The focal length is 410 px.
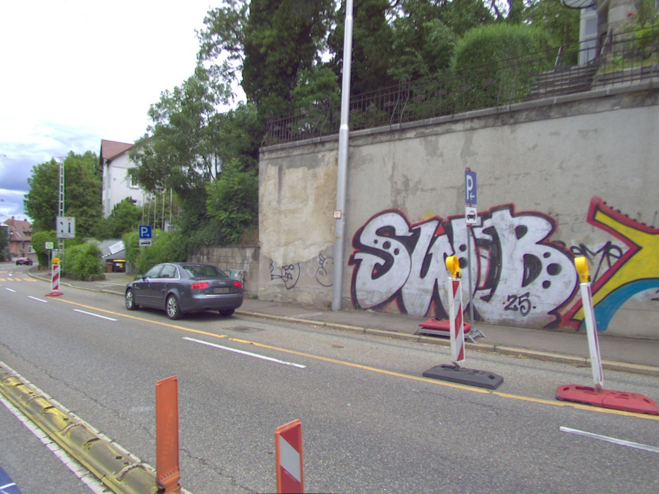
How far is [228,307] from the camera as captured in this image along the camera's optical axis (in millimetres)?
9882

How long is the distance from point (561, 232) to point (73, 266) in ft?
96.9

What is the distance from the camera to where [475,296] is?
9039 millimetres

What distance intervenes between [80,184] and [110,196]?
1133 cm

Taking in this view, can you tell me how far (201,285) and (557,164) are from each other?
25.9 feet

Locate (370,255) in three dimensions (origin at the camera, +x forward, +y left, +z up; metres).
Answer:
(10.51, -1.01, -0.21)

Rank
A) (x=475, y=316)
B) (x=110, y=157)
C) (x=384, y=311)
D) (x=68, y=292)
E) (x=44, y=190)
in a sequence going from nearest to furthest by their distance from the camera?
1. (x=475, y=316)
2. (x=384, y=311)
3. (x=68, y=292)
4. (x=44, y=190)
5. (x=110, y=157)

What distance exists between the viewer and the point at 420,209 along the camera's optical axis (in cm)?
969

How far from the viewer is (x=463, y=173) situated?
9.09m

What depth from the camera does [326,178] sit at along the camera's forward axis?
37.5ft

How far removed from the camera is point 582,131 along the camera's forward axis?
787 cm

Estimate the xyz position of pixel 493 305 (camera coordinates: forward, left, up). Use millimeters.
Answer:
(8756, -3357, -1178)

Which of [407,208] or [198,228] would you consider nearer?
[407,208]

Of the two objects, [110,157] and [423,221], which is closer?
[423,221]

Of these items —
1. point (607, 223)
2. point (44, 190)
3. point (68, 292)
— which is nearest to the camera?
point (607, 223)

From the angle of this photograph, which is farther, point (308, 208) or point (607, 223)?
point (308, 208)

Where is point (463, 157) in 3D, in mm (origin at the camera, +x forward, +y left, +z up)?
(9081, -2859, 1874)

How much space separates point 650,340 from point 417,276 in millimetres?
4185

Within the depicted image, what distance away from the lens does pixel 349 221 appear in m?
10.8

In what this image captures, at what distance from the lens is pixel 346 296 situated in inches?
431

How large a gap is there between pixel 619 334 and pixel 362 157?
6.40 m

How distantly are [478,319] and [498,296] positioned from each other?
655 mm

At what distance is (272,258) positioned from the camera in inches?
505
